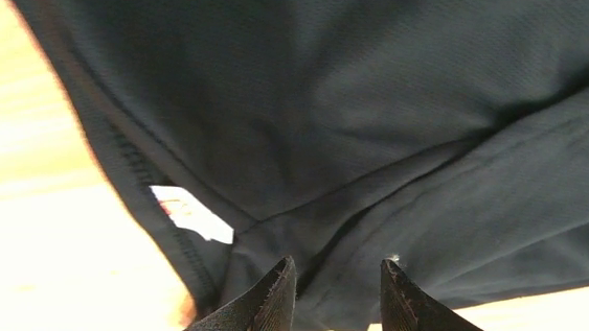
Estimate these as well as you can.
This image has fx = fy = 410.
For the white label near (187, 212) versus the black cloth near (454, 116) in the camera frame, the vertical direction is down.
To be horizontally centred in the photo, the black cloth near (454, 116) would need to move left.
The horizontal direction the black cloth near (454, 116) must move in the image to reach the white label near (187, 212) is left.
